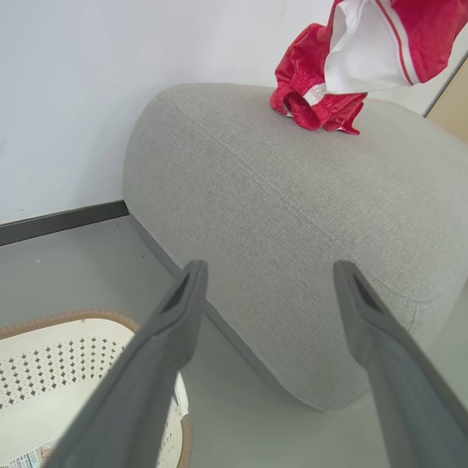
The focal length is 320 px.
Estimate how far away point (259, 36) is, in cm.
62.8
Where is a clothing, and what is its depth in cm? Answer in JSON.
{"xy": [310, 97], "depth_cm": 45.5}
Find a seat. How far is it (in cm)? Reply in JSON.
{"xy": [303, 195], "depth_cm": 39.5}
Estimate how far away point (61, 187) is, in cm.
55.7
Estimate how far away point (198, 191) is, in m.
0.449
